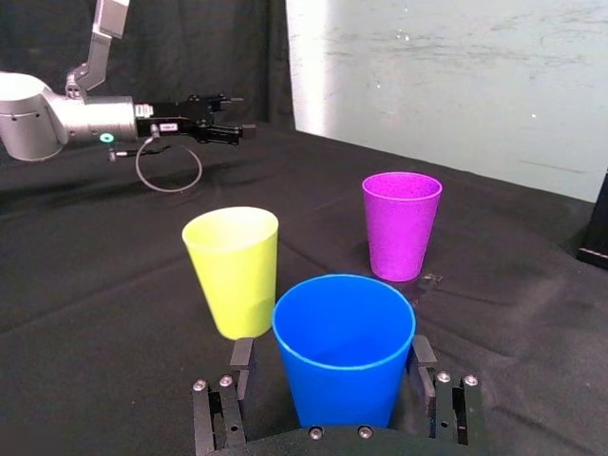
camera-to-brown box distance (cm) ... Not visible.
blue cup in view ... True.
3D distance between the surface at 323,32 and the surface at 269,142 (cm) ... 49.5
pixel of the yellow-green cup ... 235,269
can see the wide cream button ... False.
